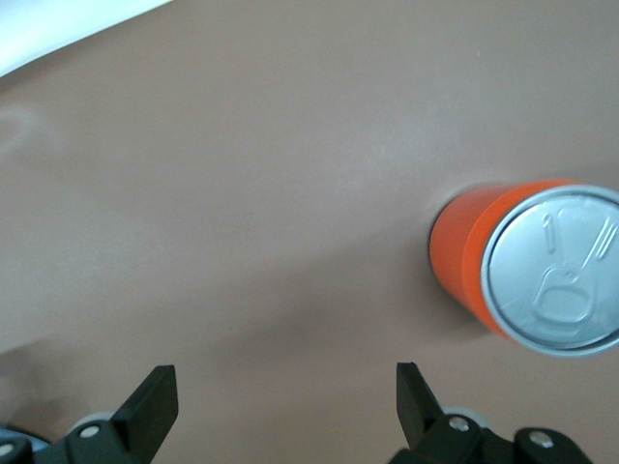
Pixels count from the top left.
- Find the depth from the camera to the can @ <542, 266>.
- 369 mm
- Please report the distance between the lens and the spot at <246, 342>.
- 606 mm
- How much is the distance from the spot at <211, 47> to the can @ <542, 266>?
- 532 mm
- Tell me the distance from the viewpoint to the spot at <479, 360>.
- 569 mm
